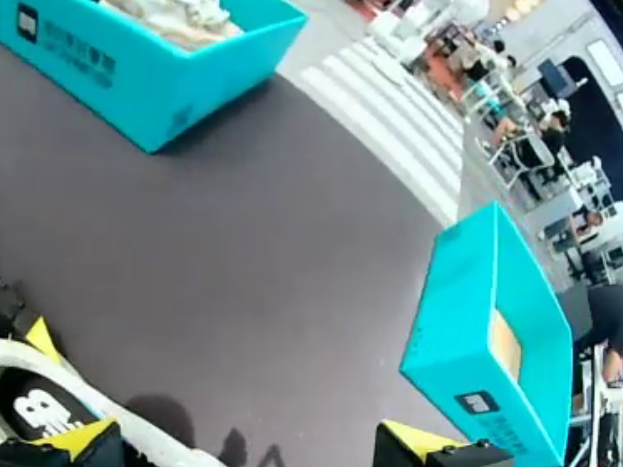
estimated depth of the spot at pixel (206, 365): 30 cm
estimated depth of the spot at pixel (531, 300): 61 cm
estimated depth of the spot at pixel (449, 79): 462 cm
estimated depth of the spot at pixel (327, 446): 33 cm
estimated depth of the spot at pixel (223, 447): 27 cm
estimated depth of the spot at pixel (484, 405): 40 cm
